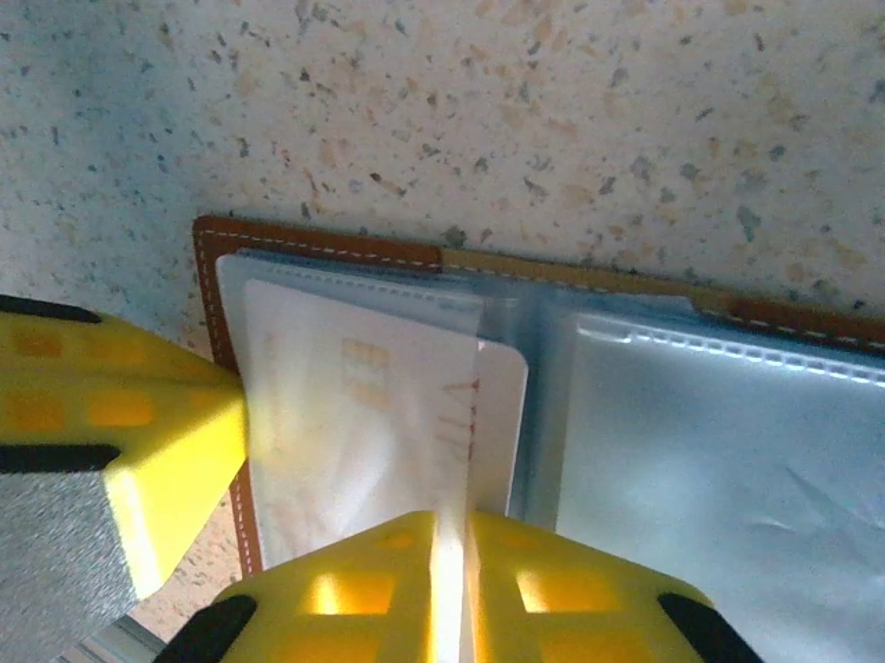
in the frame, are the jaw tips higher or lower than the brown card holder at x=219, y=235 lower
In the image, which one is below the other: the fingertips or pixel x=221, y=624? pixel x=221, y=624
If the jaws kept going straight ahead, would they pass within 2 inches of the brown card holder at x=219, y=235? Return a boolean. false
